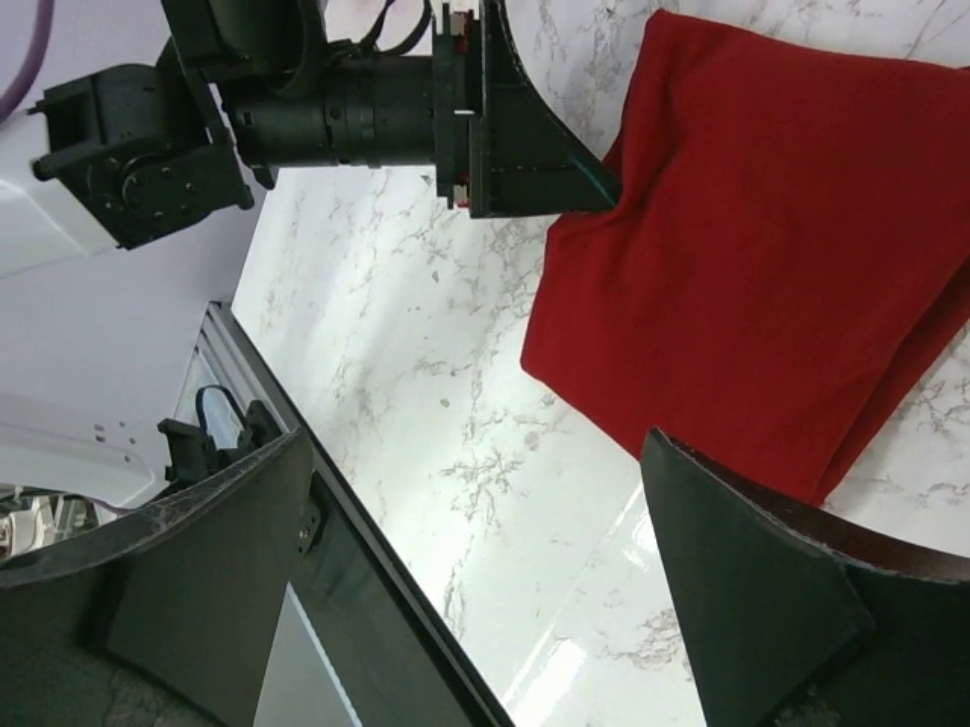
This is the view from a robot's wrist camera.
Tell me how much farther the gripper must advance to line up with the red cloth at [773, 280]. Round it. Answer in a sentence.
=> The red cloth is 0.13m ahead.
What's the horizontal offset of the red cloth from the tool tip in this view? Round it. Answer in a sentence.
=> It comes to 0.14m right.
